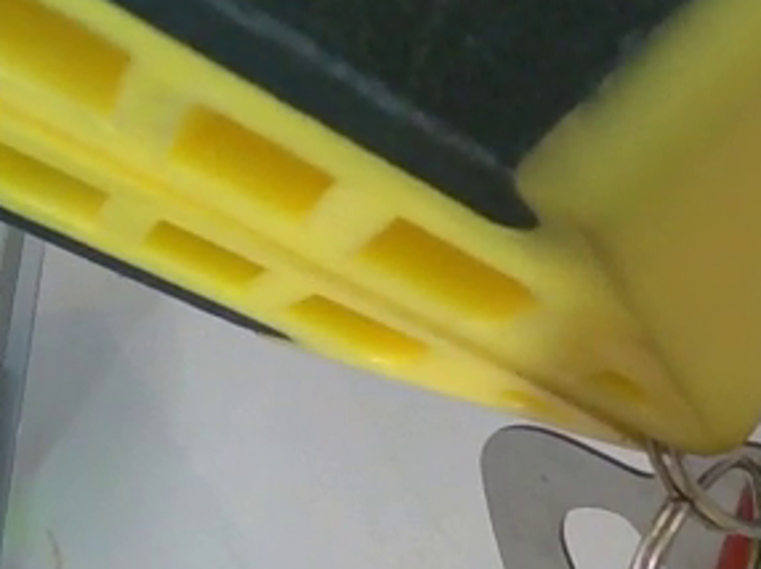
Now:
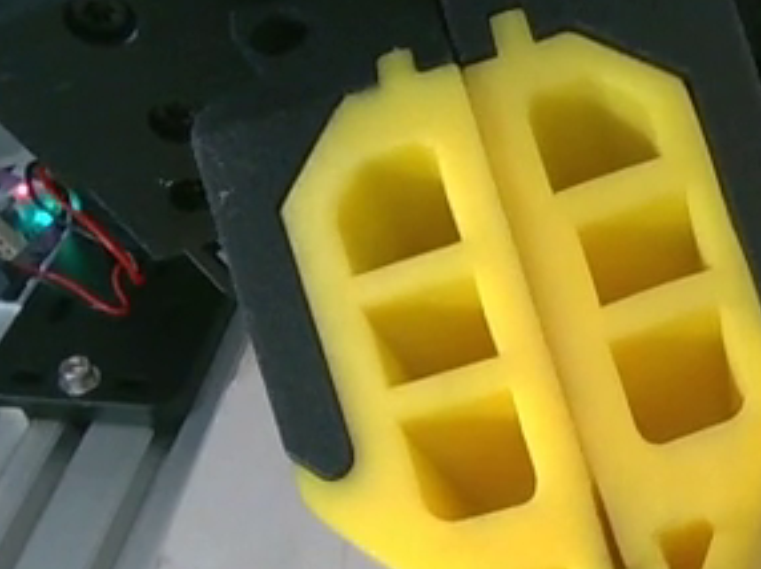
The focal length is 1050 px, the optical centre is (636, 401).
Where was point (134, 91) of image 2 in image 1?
moved
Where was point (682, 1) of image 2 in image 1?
moved
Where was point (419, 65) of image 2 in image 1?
out of view
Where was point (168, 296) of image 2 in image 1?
out of view
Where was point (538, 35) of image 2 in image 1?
out of view
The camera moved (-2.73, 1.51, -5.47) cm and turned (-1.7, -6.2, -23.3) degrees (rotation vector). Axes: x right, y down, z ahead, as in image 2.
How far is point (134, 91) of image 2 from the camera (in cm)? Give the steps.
Match in image 1: it moved, so can't triangulate
Depth by eye ≈ 11.3 cm
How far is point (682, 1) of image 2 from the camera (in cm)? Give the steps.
Match in image 1: it moved, so can't triangulate
Depth by eye ≈ 9.7 cm
